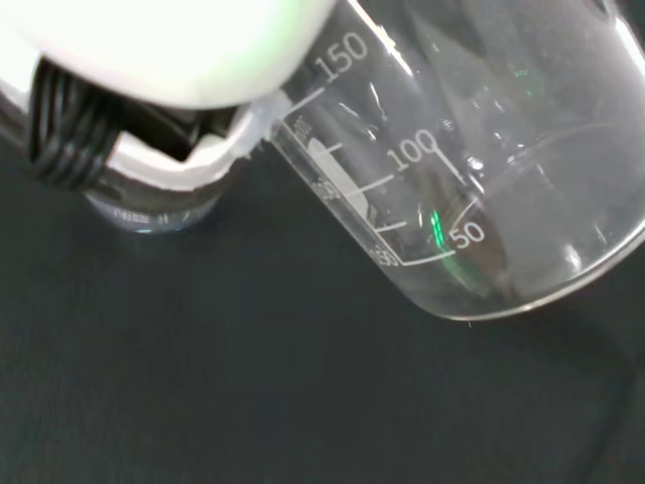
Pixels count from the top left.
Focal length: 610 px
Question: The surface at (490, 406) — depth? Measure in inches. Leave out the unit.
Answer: 11.3

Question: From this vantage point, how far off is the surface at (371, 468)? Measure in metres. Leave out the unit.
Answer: 0.268

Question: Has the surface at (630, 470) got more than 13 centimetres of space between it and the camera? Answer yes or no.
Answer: Yes.

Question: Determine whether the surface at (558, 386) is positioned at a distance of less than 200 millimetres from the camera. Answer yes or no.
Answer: No.

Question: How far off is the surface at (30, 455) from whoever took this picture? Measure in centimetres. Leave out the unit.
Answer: 24.2

